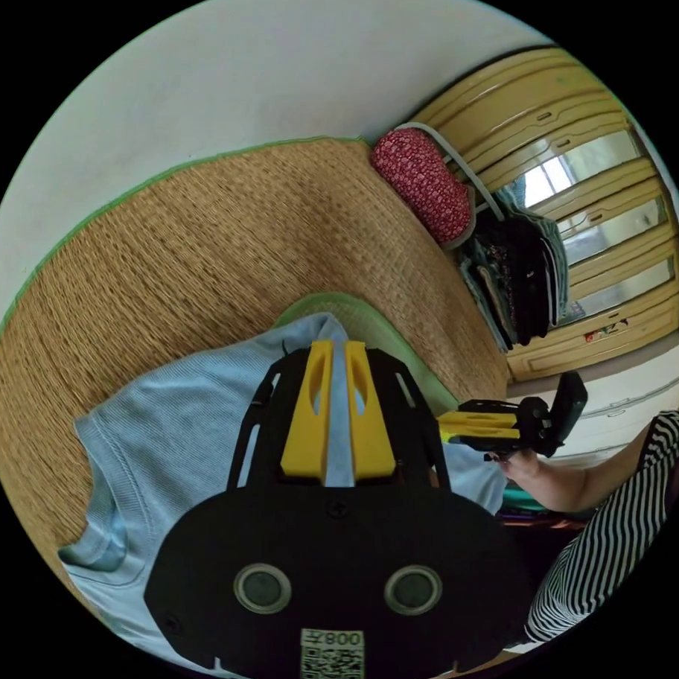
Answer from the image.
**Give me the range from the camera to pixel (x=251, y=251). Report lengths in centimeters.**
Maybe 21.2 cm.

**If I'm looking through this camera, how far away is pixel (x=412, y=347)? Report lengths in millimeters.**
329 mm from the camera.

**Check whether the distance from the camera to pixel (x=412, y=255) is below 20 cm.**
nope

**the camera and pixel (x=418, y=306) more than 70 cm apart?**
nope

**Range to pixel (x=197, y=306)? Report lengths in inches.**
The camera is 6.6 in from pixel (x=197, y=306).

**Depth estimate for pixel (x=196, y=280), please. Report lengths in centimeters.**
Depth: 17.1 cm.

